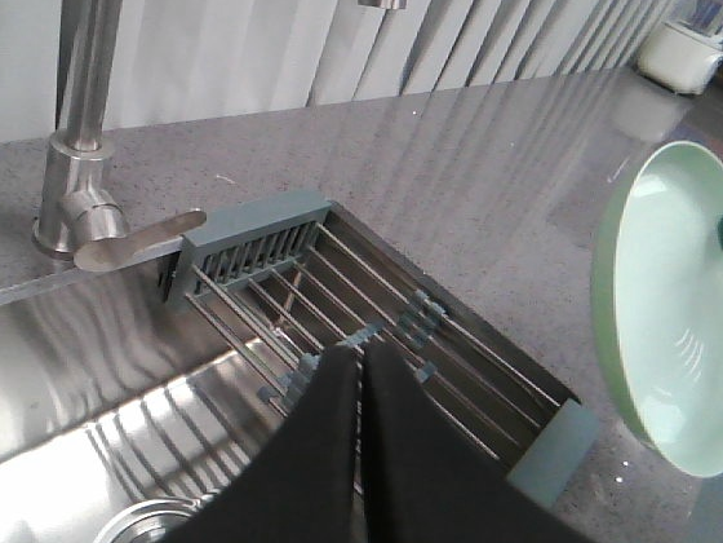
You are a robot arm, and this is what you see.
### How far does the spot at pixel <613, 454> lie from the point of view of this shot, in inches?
22

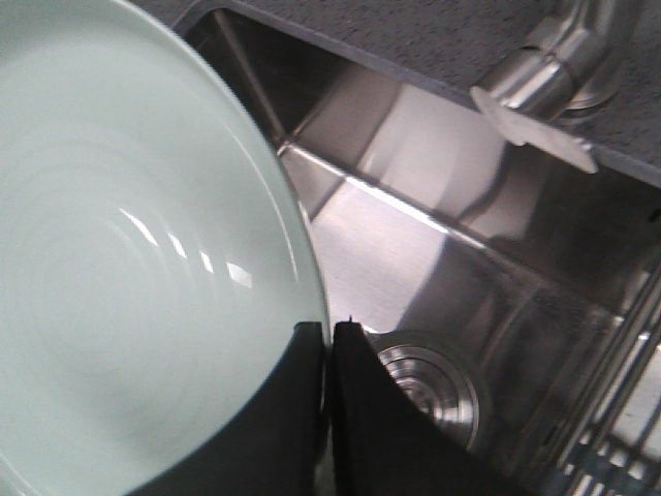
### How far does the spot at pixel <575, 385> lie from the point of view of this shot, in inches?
17

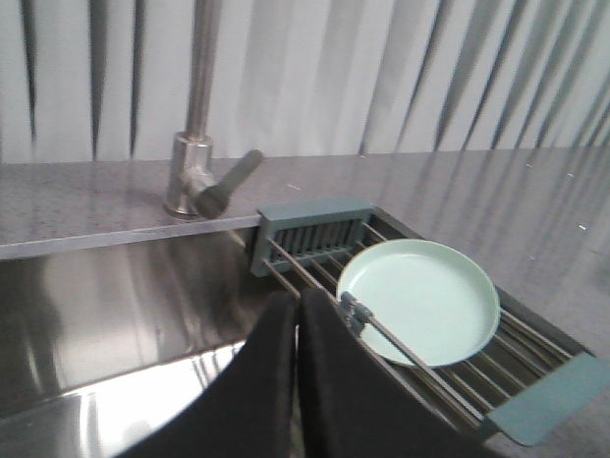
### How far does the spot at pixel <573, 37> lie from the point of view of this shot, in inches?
47

